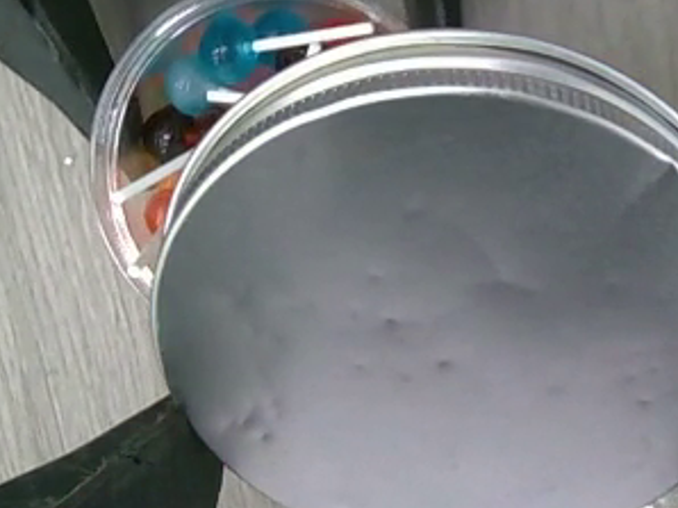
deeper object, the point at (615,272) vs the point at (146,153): The point at (146,153).
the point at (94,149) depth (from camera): 21.6 centimetres.
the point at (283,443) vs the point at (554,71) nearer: The point at (554,71).
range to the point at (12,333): 26.6 centimetres.
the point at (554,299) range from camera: 10.6 centimetres.
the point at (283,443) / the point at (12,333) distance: 16.2 centimetres.
